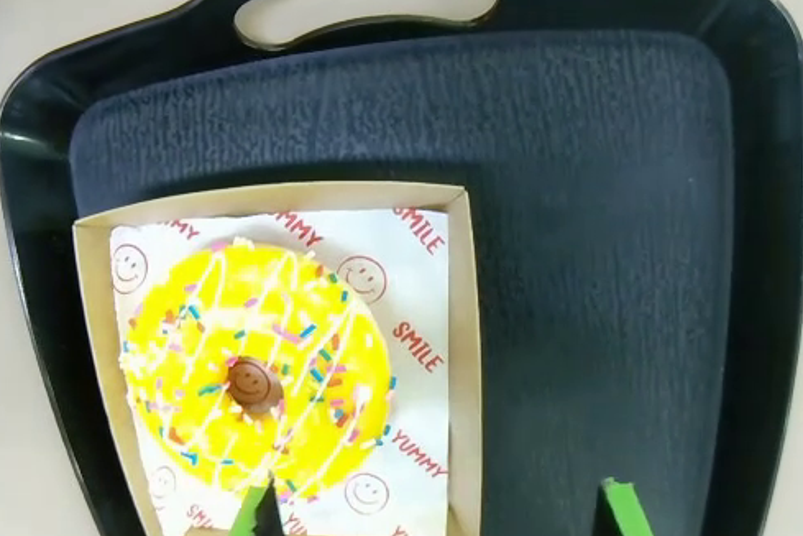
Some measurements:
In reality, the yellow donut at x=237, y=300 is 8.8 cm wide.
